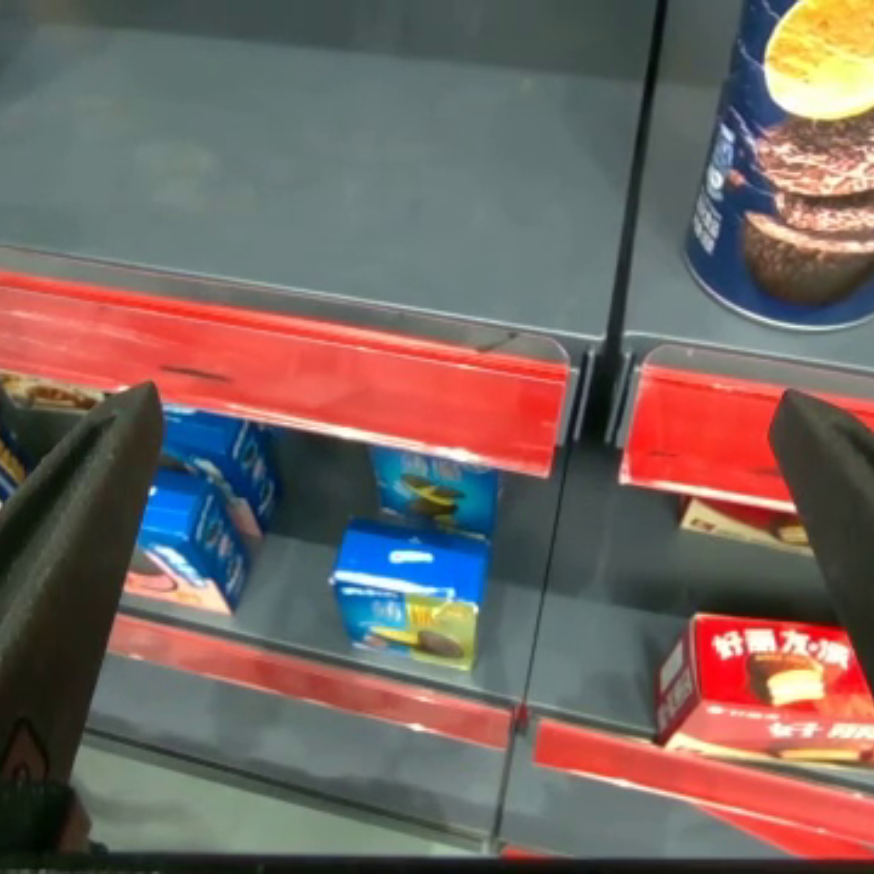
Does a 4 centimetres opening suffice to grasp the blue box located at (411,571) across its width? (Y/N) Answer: N
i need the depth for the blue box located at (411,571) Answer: It's 51.4 centimetres away.
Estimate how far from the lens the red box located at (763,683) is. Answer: It's roughly 48.4 centimetres from the lens.
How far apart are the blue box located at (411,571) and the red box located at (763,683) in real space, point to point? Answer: About 22.5 centimetres, straight-line.
